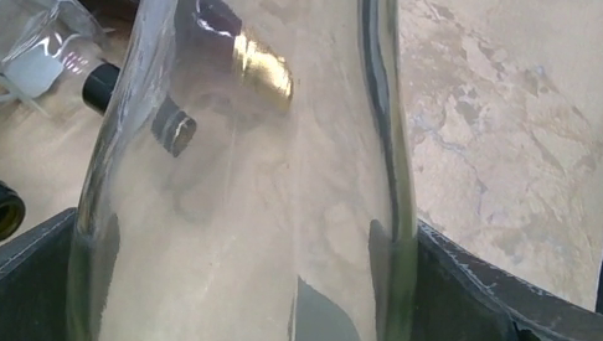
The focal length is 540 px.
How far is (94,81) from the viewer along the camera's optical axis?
29.5cm

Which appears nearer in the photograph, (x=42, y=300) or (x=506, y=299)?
(x=506, y=299)

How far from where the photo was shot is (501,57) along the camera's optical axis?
0.409 m

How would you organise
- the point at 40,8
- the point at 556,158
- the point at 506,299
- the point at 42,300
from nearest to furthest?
the point at 506,299 < the point at 42,300 < the point at 40,8 < the point at 556,158

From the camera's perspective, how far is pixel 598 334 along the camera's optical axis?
7.3cm

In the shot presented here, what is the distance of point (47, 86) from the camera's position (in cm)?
30.7

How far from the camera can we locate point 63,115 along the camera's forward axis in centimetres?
35.3

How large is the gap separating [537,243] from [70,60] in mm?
288

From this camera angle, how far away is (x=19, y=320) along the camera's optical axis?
0.100m

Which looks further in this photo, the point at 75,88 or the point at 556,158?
the point at 556,158

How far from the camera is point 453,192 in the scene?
1.078 ft

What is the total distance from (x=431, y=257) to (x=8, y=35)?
0.931ft

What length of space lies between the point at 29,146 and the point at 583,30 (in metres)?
0.425

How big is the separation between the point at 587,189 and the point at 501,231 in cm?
6.8

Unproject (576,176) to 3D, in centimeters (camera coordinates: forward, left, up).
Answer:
(34.1, -16.9, -0.3)

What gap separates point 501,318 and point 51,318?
9.2 cm

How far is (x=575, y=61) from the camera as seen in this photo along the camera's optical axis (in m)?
0.410

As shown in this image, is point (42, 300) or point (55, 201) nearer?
point (42, 300)

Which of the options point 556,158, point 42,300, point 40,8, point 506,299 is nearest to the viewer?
point 506,299

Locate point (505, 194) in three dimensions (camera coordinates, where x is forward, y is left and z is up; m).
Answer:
(0.330, -0.122, -0.014)

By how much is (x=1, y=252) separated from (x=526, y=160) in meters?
0.315

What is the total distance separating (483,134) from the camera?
35.9 centimetres

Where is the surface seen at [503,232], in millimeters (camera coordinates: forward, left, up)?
(313, -114, -35)
